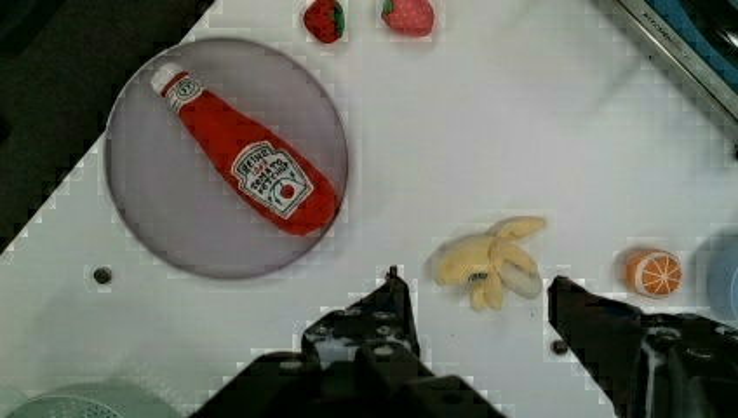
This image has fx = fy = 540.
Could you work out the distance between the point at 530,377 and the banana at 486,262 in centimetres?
13.5 centimetres
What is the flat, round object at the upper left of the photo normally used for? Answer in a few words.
Serving or holding food
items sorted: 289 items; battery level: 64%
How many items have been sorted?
289 items have been sorted.
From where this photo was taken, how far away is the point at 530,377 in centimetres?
57.3 centimetres
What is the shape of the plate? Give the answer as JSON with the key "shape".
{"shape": "round"}
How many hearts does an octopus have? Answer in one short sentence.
An octopus has three hearts.
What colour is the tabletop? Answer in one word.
White
